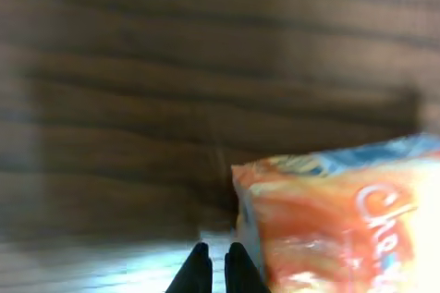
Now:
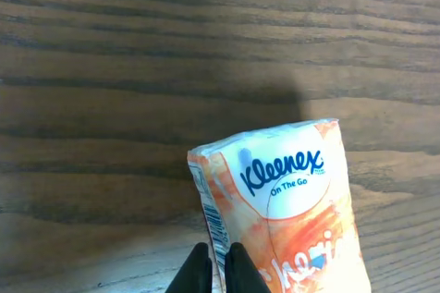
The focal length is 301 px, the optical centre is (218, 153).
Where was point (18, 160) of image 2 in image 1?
[295, 101]
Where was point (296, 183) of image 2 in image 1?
out of view
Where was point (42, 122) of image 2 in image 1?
[318, 65]
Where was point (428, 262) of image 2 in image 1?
out of view
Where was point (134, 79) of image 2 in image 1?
[399, 26]
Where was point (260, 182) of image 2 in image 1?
out of view
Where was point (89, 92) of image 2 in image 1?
[360, 38]
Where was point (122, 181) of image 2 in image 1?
[371, 129]
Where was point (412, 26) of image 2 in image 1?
out of view
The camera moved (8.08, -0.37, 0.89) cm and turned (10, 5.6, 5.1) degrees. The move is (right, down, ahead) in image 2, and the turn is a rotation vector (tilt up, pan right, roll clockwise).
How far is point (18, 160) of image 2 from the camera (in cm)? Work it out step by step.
Match in image 1: (295, 101)
Lens distortion: small
With the camera's turn undone = (295, 101) rotated by (-10, -5.6, -5.1) degrees = (261, 149)
Disparity in x = 261 - 18 = 243 px
Pixels from centre = 261 - 218 = 43 px
Depth = (focal length × move right - pixels from centre × move ahead) / disparity = (301 × 8.08 - 43 × 0.89) / 243 = (2432.08 - 38.27) / 243 = 2393.81 / 243 = 9.9 cm
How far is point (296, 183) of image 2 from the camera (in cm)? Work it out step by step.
Match in image 1: out of view, so can't triangulate
Depth ≈ 9.0 cm
